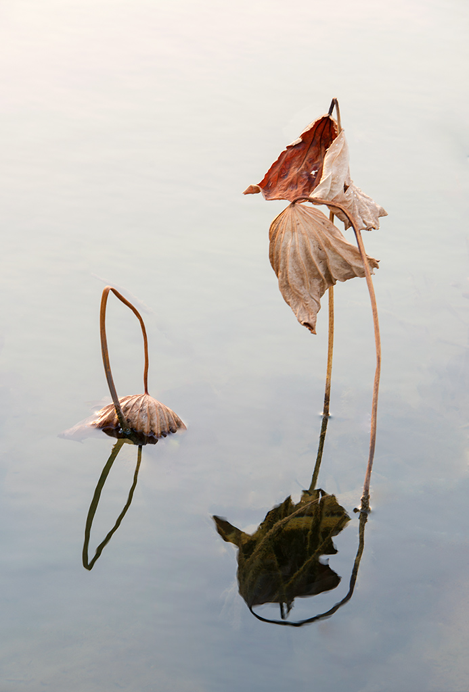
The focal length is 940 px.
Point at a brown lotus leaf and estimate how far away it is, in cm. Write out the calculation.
Position in the image: (310, 259)
Endpoints: (300, 205), (315, 332)
Apparent size = √((315 - 300)² + (332 - 205)²) = 128 px
True size ≈ 24.7 cm
Distance = focal length · true size / apparent size = 940 · 24.7 / 128 = 181.4 cm
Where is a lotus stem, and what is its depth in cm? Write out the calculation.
Position in the image: (377, 343)
Endpoints: (342, 205), (369, 507)
Apparent size = √((369 - 342)² + (507 - 205)²) = 303 px
True size ≈ 56.3 cm
Distance = focal length · true size / apparent size = 940 · 56.3 / 303 = 174.7 cm
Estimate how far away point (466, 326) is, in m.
2.44
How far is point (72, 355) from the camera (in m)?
2.25
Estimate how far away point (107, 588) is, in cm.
167.7
